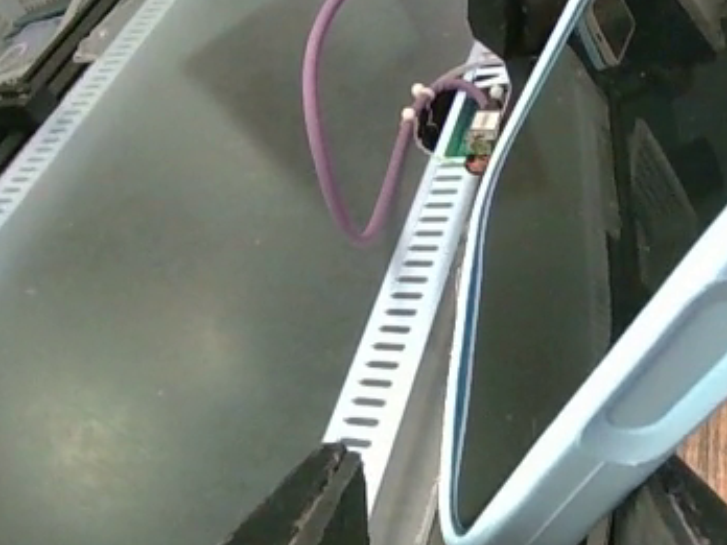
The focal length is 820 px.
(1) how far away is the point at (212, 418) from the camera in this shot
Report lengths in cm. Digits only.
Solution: 46.0
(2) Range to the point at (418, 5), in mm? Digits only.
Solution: 637
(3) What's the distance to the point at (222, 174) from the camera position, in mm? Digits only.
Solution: 591
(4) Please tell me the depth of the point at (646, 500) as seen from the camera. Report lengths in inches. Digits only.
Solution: 3.1
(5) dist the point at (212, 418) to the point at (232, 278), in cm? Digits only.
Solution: 9.6
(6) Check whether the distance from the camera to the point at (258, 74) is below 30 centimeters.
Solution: nope
